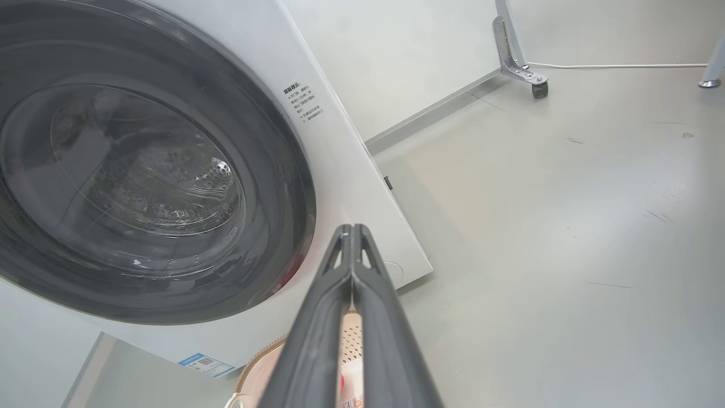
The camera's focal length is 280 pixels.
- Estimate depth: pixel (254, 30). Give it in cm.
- roughly 30 centimeters
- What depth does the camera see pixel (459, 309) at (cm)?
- roughly 55 centimeters
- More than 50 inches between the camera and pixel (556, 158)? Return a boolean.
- false
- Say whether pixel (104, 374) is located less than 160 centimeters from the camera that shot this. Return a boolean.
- true
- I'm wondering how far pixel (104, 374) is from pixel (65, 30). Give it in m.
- roughly 1.33 meters
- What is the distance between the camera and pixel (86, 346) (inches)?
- roughly 40 inches
